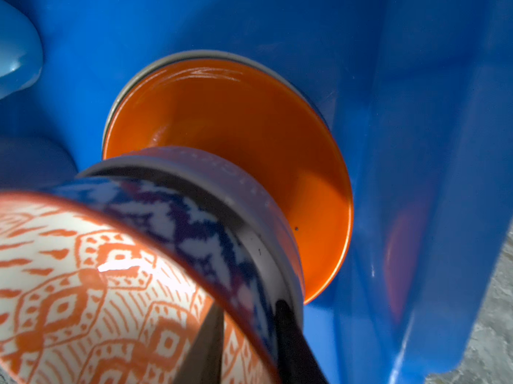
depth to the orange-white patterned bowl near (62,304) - 10 cm
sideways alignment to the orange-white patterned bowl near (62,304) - left by 8 cm
